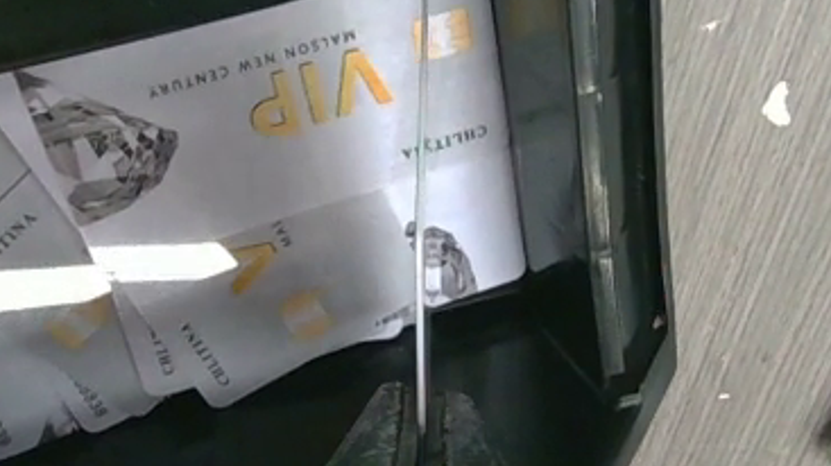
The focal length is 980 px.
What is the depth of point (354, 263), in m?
0.199
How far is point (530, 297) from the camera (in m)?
0.210
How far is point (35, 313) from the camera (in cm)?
18.6
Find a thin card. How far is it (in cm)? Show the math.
Pixel: (202, 130)
Opposite edges: (36, 175), (493, 62)
Size in the image = sqrt((493 - 36)**2 + (175 - 62)**2) = 471 px
Real size ~ 8.5 cm
Distance = focal length * real size / size in the image = 980 * 8.5 / 471 = 17.7 cm
